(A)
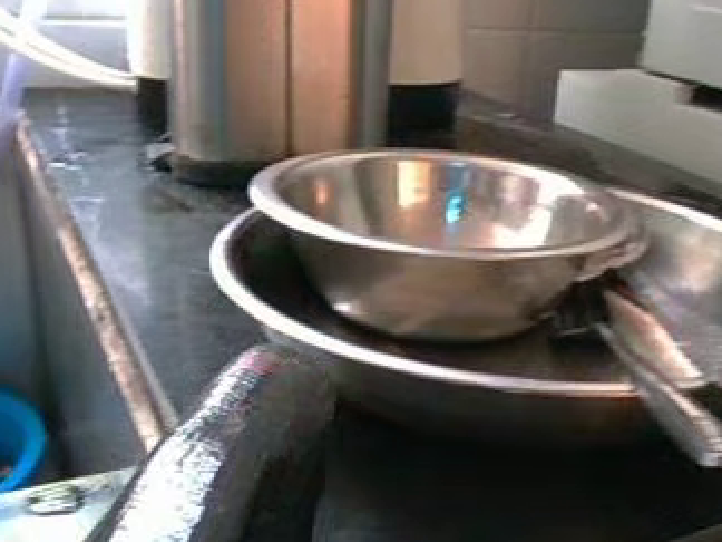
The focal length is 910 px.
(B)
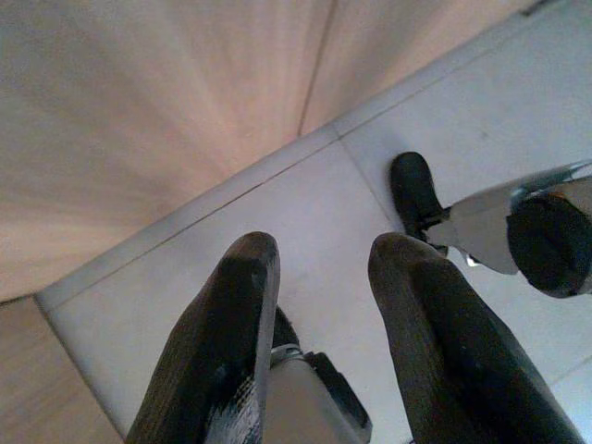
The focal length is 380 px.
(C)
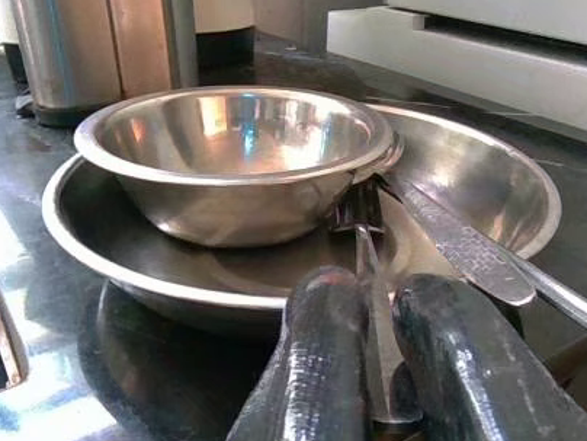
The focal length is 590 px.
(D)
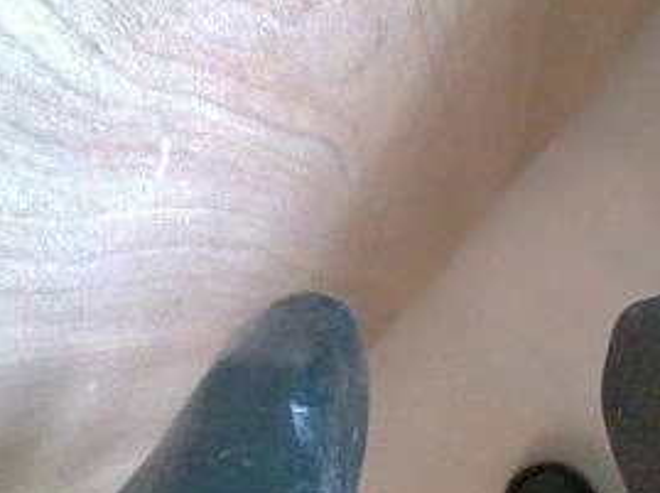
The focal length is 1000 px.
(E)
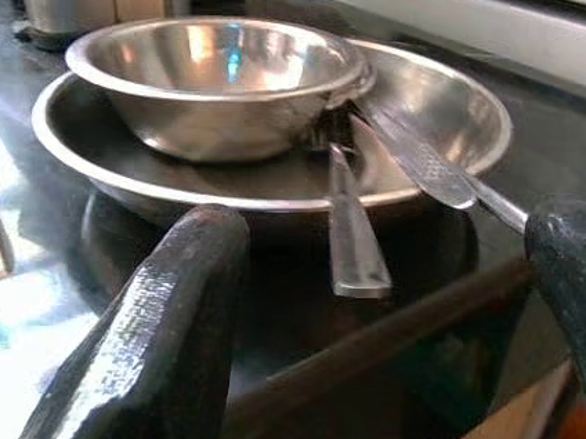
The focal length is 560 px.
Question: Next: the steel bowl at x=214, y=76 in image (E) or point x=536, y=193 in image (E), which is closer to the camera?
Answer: Point x=536, y=193 in image (E).

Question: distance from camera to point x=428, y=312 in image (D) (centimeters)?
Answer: 63.8 centimeters.

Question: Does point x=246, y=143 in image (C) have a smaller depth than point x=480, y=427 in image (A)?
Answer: No.

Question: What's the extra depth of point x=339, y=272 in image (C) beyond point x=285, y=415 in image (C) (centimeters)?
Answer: 3.1 centimeters.

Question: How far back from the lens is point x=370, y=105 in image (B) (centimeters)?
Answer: 64.8 centimeters.

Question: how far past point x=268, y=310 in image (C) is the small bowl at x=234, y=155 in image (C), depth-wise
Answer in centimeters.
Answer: 11.4 centimeters.

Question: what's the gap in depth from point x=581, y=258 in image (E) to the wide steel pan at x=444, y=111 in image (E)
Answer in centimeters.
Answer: 15.9 centimeters.

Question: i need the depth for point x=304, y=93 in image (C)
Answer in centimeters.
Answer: 25.9 centimeters.

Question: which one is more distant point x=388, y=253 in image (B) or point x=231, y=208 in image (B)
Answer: Point x=231, y=208 in image (B).

